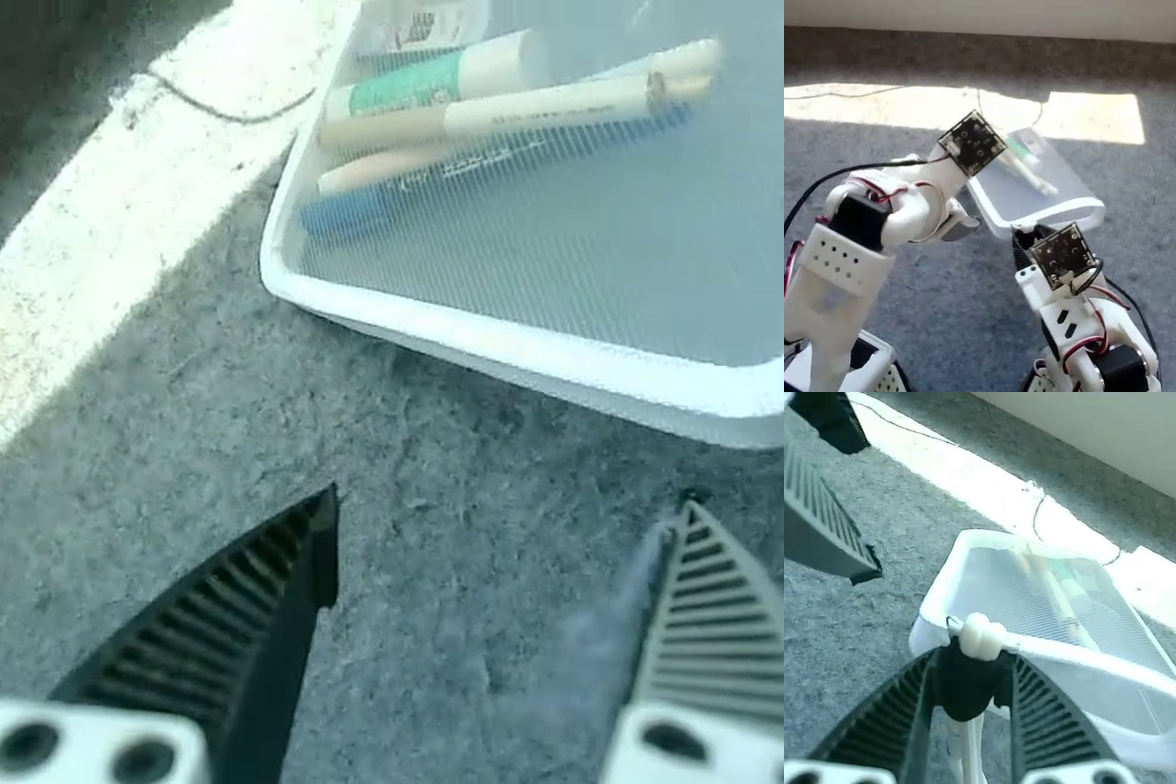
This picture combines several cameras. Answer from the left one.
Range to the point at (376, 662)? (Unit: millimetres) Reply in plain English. In this image, the depth of the point at (376, 662) is roughly 265 mm.
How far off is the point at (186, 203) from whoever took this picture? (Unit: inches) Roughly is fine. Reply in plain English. Relative to the camera, the point at (186, 203) sits at a depth of 12 in.
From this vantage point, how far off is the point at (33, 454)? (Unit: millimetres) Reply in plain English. Along the camera's viewing axis, the point at (33, 454) is 318 mm out.
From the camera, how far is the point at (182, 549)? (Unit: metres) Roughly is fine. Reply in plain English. The point at (182, 549) is at a depth of 0.29 m.
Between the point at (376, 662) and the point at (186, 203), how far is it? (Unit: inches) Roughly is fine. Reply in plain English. The straight-line distance between the point at (186, 203) and the point at (376, 662) is 8 in.
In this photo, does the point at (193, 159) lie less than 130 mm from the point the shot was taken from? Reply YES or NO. NO
